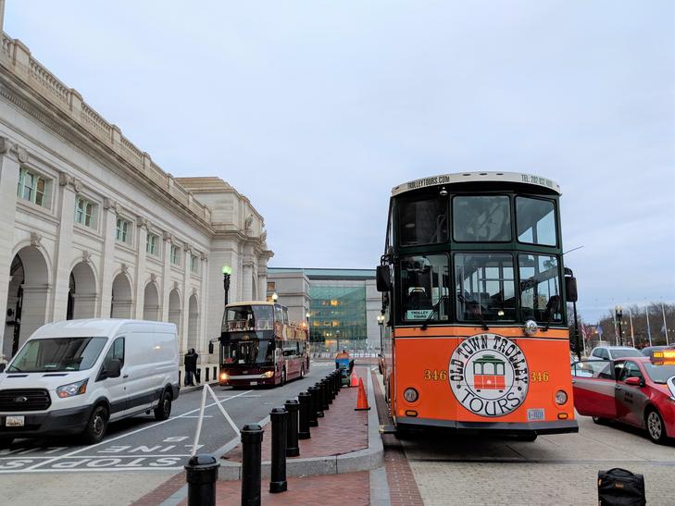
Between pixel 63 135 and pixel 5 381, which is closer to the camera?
pixel 5 381

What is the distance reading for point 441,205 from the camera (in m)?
8.40

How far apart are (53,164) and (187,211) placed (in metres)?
18.1

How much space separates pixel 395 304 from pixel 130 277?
96.0 feet

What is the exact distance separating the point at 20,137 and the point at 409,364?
21780 millimetres

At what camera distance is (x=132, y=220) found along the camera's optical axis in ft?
114

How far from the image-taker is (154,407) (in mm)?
13161

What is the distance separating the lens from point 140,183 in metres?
34.8

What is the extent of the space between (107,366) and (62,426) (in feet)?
4.74

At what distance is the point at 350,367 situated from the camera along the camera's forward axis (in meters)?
26.5

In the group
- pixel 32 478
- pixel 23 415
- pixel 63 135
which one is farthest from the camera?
pixel 63 135

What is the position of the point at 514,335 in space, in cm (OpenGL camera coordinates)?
(256, -119, -775)

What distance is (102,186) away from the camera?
99.5 ft

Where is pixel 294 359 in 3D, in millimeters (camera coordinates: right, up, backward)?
(-2334, -5850, -29408)

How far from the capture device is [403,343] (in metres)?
8.20

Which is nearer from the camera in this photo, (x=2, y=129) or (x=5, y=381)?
(x=5, y=381)

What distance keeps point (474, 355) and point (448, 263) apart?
1.40m

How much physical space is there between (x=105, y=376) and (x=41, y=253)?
1688 cm

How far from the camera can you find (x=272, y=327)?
79.6 ft

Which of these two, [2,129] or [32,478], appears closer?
[32,478]

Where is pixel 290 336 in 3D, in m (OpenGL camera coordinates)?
(-2.48, -4.39, -28.22)

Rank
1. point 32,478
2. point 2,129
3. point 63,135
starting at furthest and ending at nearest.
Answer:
point 63,135 > point 2,129 > point 32,478

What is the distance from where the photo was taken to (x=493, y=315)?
7873mm
